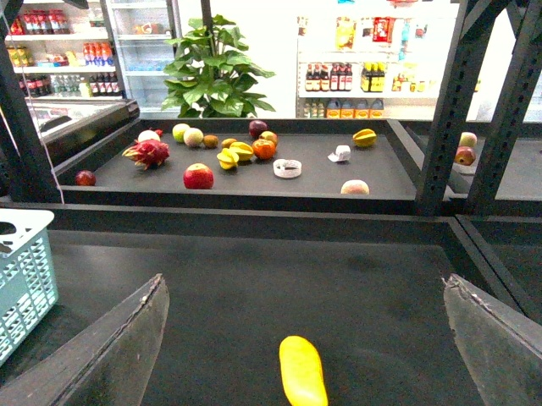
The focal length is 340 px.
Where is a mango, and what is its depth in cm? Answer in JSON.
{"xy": [302, 370], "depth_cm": 48.7}
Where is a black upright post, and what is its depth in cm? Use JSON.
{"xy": [449, 101], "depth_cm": 68.0}
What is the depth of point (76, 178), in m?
1.111
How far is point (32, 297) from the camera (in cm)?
57.0
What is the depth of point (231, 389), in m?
0.515
